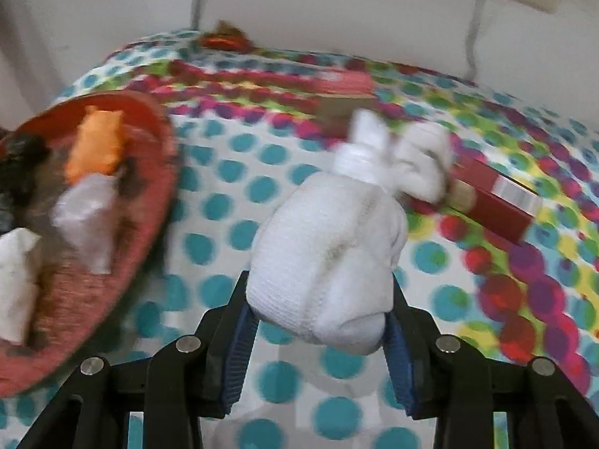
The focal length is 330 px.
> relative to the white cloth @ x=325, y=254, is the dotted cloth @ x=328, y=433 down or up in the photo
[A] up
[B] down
B
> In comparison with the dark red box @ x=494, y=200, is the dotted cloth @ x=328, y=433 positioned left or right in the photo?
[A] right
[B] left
B
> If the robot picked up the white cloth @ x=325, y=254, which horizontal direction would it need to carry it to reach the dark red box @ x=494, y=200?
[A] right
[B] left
A
